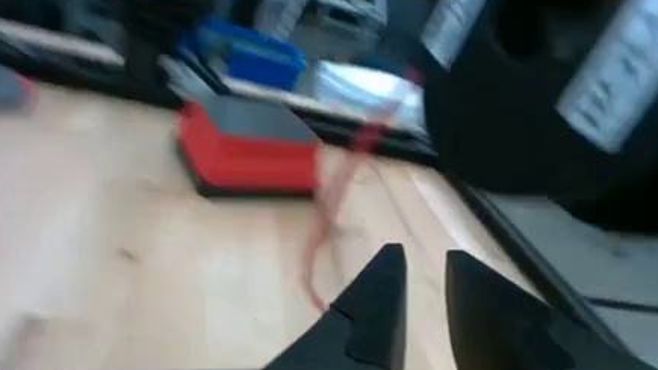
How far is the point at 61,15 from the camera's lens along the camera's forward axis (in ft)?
7.454

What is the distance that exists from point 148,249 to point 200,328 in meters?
0.075

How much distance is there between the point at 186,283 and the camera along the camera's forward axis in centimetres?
30.4

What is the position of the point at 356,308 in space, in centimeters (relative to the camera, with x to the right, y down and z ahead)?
(0.4, 1.9, 7.4)

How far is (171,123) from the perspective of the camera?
52.0 centimetres

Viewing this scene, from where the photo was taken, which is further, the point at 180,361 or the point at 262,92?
the point at 262,92

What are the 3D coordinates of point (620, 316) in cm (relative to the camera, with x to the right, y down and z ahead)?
(127.0, 57.4, 200.0)

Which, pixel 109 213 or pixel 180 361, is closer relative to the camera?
pixel 180 361

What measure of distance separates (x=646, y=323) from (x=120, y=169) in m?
2.304

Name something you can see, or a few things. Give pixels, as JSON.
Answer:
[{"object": "thin red strand", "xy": [330, 218]}]

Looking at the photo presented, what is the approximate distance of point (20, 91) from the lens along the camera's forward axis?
445 mm

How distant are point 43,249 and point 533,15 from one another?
301 mm

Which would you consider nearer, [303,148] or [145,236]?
[145,236]

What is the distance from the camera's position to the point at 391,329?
0.222 feet

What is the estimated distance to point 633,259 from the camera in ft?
8.674

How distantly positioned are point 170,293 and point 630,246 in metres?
3.157

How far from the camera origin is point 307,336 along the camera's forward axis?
6.7cm

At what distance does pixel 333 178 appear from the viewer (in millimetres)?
511
